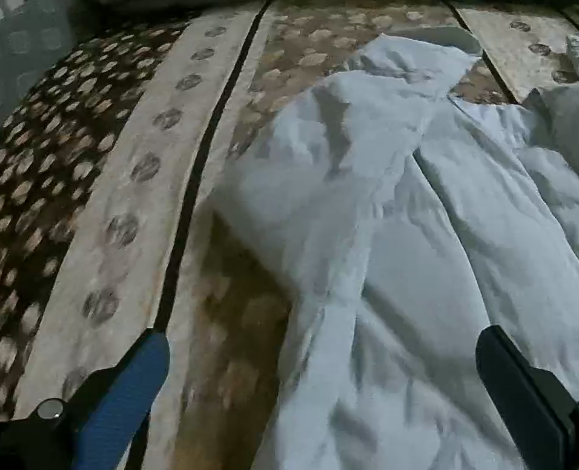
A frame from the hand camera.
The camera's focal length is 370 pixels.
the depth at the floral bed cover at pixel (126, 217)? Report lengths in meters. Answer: 0.435
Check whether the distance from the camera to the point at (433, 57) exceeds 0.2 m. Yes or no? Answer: yes
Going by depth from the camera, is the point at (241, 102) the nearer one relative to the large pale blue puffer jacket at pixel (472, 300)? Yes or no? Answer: no
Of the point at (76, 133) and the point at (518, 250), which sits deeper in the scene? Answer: point at (76, 133)
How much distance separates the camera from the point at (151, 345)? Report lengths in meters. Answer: 0.106
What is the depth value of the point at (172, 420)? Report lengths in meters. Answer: 0.278
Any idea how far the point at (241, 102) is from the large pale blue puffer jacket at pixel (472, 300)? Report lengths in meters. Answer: 0.427
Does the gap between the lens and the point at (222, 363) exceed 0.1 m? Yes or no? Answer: yes
